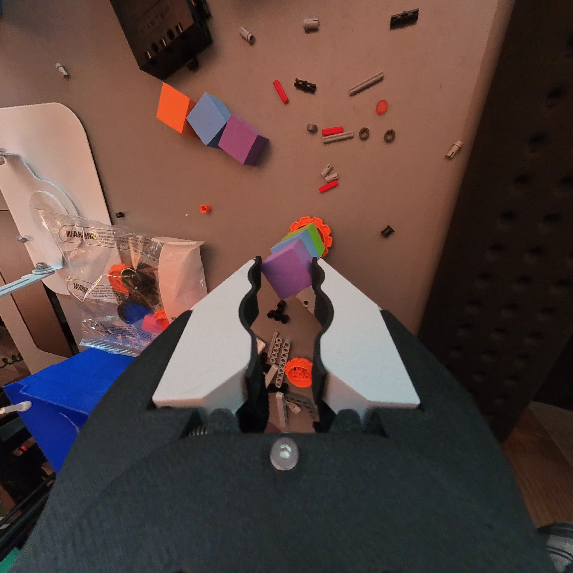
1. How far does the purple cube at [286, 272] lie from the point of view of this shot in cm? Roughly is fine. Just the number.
14
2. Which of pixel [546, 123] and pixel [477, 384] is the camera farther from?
pixel [477, 384]
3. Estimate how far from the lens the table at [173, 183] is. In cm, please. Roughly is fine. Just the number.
24
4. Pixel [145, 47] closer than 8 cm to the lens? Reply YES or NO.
NO.
